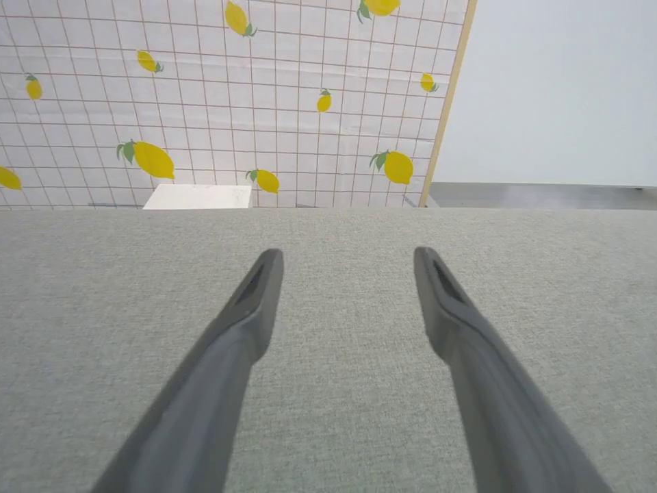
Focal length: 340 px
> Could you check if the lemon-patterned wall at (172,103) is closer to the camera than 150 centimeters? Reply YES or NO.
YES
